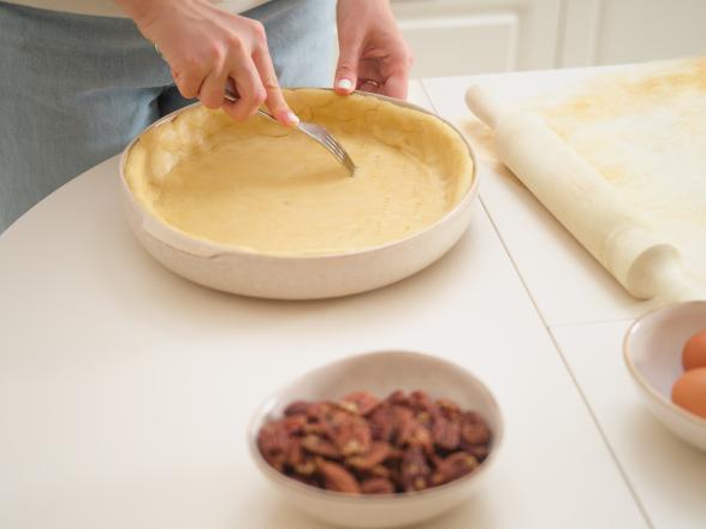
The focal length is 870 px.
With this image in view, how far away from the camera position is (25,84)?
1.19m

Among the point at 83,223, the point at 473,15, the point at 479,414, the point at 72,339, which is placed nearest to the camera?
the point at 479,414

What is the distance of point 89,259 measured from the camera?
0.96 meters

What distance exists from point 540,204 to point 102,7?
61 centimetres

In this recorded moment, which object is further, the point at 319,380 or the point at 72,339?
the point at 72,339

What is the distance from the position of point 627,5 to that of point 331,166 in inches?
66.9

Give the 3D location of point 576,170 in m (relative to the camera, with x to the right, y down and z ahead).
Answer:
(0.26, -0.11, 1.00)

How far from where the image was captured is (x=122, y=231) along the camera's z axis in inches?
40.1

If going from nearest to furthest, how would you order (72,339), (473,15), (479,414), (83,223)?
(479,414) < (72,339) < (83,223) < (473,15)

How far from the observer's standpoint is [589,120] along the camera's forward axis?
3.98 ft

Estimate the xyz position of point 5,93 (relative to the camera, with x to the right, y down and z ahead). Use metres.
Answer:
(-0.49, -0.24, 1.21)

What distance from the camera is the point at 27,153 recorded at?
1.24m

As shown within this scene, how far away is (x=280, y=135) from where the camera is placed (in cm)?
117

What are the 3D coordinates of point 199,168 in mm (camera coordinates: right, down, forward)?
(-193, -120, 1085)

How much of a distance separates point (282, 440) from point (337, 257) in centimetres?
26

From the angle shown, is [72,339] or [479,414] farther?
[72,339]

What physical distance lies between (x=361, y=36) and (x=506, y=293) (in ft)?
1.67

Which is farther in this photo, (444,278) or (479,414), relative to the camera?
(444,278)

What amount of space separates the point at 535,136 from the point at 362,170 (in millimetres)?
220

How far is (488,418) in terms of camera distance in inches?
25.0

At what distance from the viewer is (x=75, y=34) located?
3.77 feet

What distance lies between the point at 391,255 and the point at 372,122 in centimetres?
36

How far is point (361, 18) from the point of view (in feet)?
4.02
